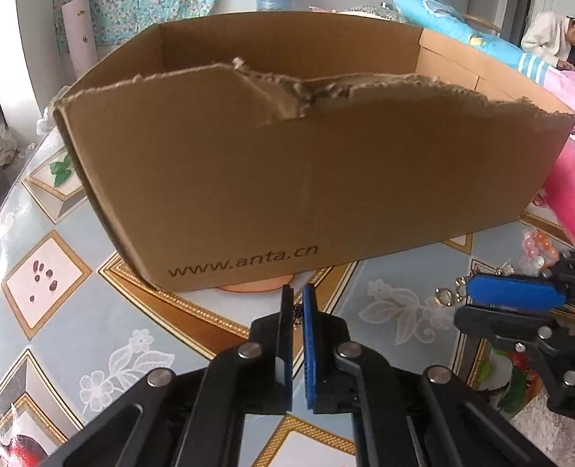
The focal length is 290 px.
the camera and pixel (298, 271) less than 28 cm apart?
yes
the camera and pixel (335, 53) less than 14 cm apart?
no
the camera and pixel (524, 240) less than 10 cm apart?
no
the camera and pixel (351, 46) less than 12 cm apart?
no
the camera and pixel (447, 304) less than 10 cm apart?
no
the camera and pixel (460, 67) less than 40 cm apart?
yes
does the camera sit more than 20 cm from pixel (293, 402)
no
